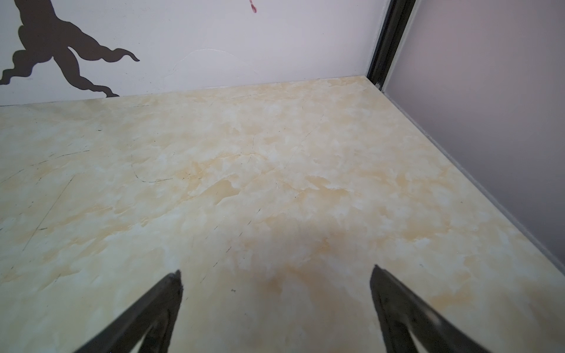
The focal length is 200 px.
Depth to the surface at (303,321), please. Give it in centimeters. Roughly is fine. Around 15 centimeters.
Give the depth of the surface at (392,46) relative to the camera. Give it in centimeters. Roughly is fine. Around 39 centimeters.
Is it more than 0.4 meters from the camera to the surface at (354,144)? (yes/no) No.
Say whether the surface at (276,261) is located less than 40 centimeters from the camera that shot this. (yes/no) Yes.
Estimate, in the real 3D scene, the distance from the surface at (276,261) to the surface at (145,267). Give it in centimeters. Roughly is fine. Around 12 centimeters.
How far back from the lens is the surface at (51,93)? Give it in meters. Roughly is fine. Around 0.38 meters.
